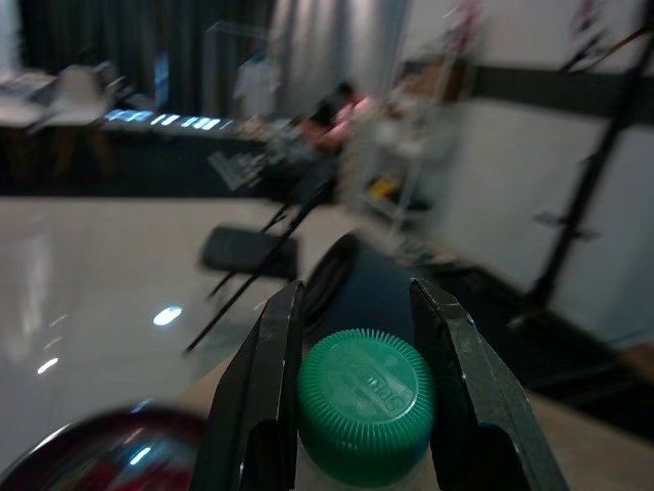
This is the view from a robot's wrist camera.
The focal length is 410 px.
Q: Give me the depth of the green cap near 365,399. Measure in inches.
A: roughly 2.9 in
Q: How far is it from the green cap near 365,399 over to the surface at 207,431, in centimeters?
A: roughly 2.8 cm
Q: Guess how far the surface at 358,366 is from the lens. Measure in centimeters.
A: roughly 8.0 cm
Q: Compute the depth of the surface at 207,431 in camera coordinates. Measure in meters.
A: roughly 0.066 m
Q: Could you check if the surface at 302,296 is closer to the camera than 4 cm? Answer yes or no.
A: no
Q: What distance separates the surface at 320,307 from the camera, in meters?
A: roughly 0.420 m
